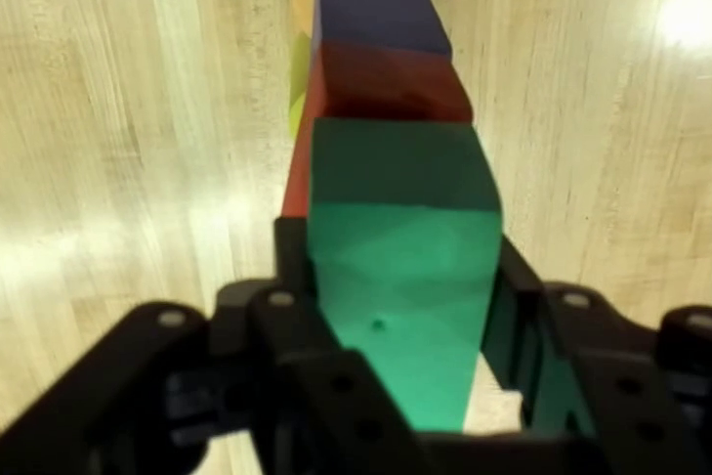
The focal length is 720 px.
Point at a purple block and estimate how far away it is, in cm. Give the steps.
Location: (374, 5)
Edge pixels: (314, 12), (436, 14)
Size in pixels = sqrt((436 - 314)**2 + (14 - 12)**2) = 122 px
True size ~ 3.8 cm
Distance from the camera = focal length * true size / size in pixels = 720 * 3.8 / 122 = 22.4 cm
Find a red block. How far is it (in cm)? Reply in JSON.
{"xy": [370, 83], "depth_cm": 17.6}
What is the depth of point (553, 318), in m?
0.124
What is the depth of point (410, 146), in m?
0.156
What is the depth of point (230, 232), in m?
0.514
